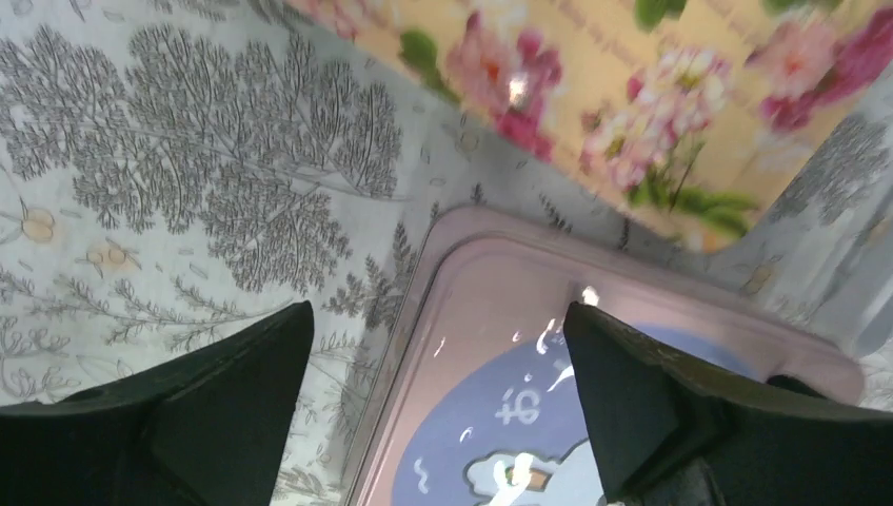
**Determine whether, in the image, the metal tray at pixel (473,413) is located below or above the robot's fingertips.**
Below.

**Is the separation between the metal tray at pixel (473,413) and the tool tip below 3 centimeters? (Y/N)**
N.

